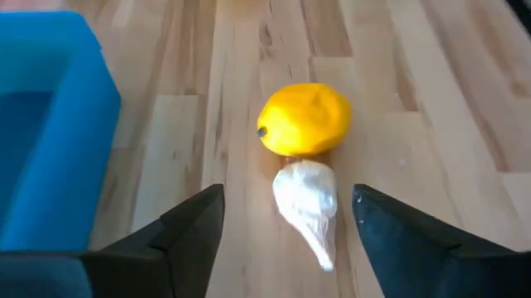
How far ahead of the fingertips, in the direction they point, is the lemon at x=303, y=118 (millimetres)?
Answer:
62 mm
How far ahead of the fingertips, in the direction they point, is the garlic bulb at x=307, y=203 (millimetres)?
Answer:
47 mm
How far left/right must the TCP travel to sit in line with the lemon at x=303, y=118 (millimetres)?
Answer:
11 mm to the right
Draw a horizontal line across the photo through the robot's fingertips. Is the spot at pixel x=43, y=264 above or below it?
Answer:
below
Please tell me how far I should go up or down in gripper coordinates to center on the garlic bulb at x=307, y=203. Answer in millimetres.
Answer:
30 mm down
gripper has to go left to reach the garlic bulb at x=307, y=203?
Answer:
nope
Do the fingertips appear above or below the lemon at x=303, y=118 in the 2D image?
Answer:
below
